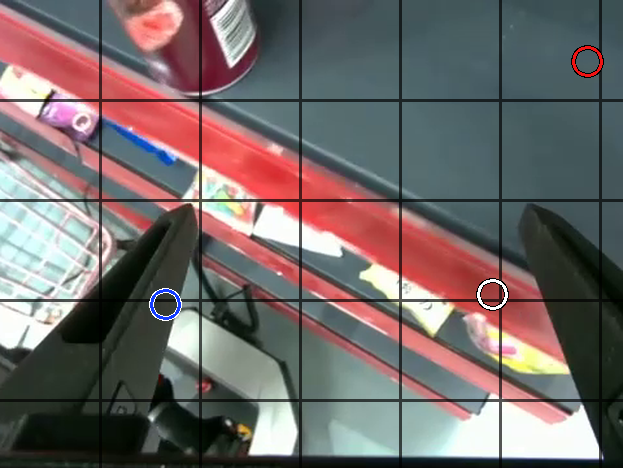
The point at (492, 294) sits 20.1cm from the camera.
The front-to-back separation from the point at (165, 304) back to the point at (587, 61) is 12.2cm.
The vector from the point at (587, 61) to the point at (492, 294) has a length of 13.8cm.
